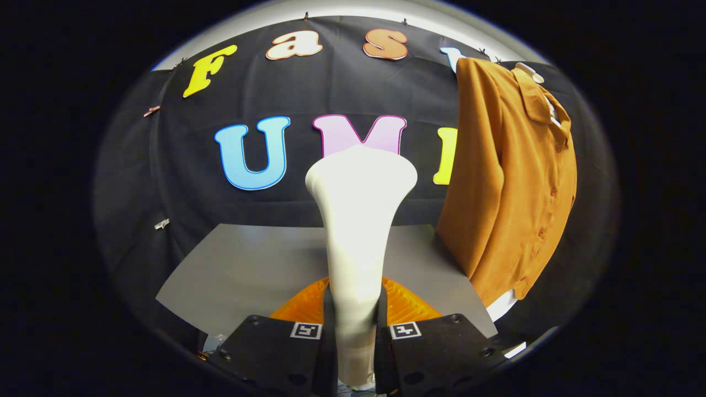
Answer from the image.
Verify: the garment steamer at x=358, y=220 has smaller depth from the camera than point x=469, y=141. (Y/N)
Y
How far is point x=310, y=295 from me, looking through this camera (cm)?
10.7 cm
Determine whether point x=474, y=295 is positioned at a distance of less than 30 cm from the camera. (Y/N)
Y
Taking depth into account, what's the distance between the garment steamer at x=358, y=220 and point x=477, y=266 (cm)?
23.4 cm
